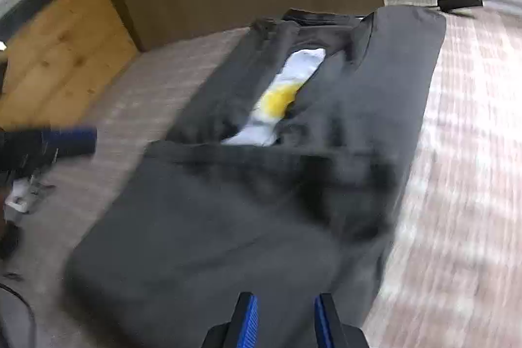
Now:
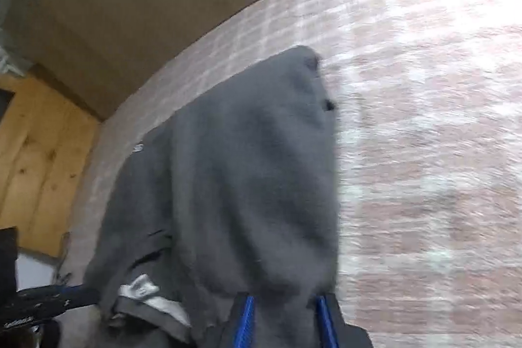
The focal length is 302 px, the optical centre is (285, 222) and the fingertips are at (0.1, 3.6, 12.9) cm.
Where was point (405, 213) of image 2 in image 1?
[447, 263]
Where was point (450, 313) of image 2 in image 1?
out of view
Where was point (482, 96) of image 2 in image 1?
out of view
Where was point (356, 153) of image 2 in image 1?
[420, 200]
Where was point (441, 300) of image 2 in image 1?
[456, 338]
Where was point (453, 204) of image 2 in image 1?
[483, 270]
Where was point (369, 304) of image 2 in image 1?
[399, 326]
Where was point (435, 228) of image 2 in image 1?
[466, 282]
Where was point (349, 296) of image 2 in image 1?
[385, 316]
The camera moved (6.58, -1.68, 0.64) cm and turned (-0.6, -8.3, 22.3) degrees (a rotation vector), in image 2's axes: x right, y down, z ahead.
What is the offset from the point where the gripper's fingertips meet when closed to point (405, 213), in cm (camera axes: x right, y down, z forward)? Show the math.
Match in image 1: (447, 263)
Lens distortion: too large to triangulate
Depth by eye ≈ 14.7 cm
Right of the camera ≈ 6.2 cm
Down from the camera ≈ -0.4 cm
Offset = (right, down, depth) - fingertips = (6.2, -0.4, 14.7) - (0.1, 3.6, 12.9) = (6.1, -4.0, 1.8) cm
Would the fingertips close on that exact spot? no
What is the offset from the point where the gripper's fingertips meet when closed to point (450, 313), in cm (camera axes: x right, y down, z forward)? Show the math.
Match in image 1: out of view, so can't triangulate
Depth by eye ≈ 12.0 cm
Right of the camera ≈ 7.7 cm
Down from the camera ≈ 4.2 cm
Offset = (right, down, depth) - fingertips = (7.7, 4.2, 12.0) - (0.1, 3.6, 12.9) = (7.6, 0.6, -0.9) cm
Would the fingertips close on that exact spot? no
